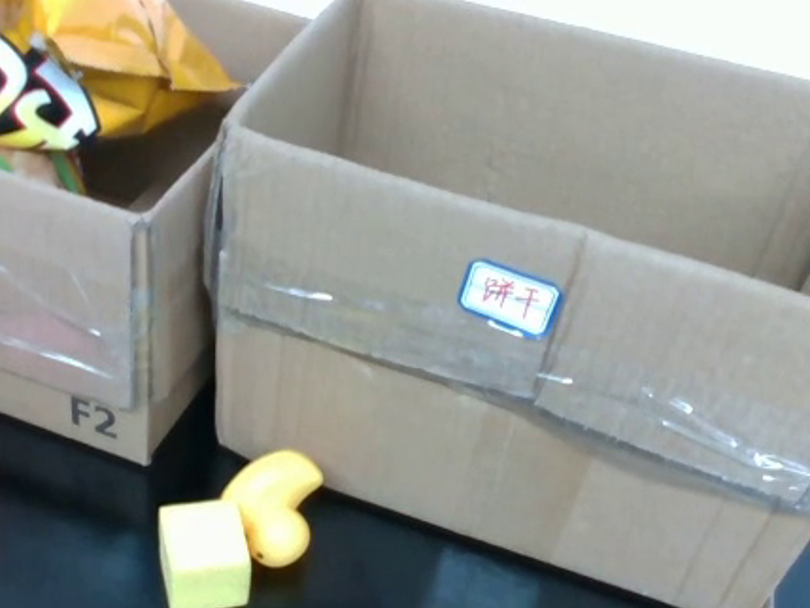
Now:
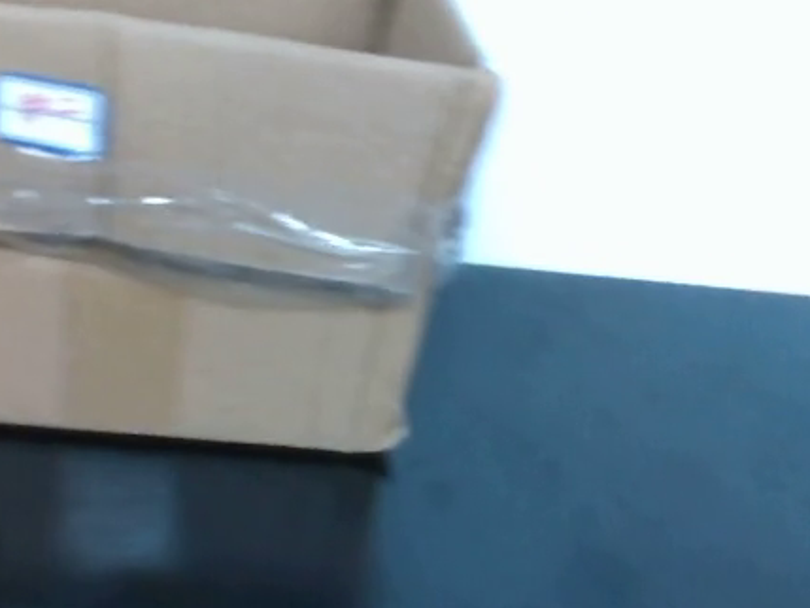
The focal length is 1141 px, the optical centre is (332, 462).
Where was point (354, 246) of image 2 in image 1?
[765, 460]
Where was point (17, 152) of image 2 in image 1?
[476, 321]
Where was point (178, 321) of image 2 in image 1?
[577, 475]
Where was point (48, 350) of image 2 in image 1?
[456, 469]
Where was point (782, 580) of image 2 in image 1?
out of view
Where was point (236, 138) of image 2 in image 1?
[676, 349]
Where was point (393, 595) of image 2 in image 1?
out of view
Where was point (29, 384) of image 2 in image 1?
[432, 490]
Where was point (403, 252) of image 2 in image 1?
out of view
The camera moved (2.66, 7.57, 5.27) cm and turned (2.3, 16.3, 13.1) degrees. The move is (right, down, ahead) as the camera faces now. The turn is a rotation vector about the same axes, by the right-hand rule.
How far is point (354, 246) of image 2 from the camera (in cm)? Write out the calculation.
Match in image 1: (765, 460)
Lens distortion: small
Corrected for the turn = (765, 460) rotated by (-2.3, -16.3, -13.1) degrees = (418, 448)
Shift in y = 448 - 246 = 202 px
Pixels from centre = 448 - 462 = -14 px
Depth = (focal length · move down - pixels from centre · move ahead) / shift = (1141 · 7.57 - (-14) · 5.27) / 202 = (8637.37 - (-73.78)) / 202 = 8711.15 / 202 = 43.1 cm
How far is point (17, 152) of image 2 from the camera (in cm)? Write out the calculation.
Match in image 1: (476, 321)
Lens distortion: small
Corrected for the turn = (476, 321) rotated by (-2.3, -16.3, -13.1) degrees = (121, 374)
Shift in y = 374 - 152 = 222 px
Pixels from centre = 374 - 462 = -88 px
Depth = (focal length · move down - pixels from centre · move ahead) / shift = (1141 · 7.57 - (-88) · 5.27) / 222 = (8637.37 - (-463.76)) / 222 = 9101.13 / 222 = 41.0 cm
